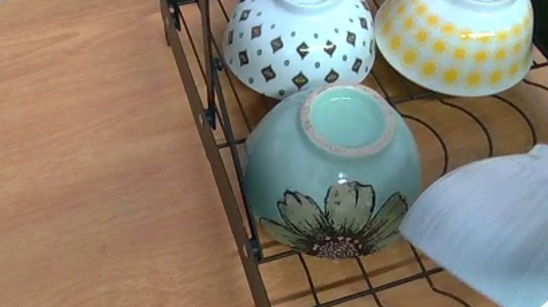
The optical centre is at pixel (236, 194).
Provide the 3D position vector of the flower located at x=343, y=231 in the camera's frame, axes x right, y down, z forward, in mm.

(62, 21, 304)

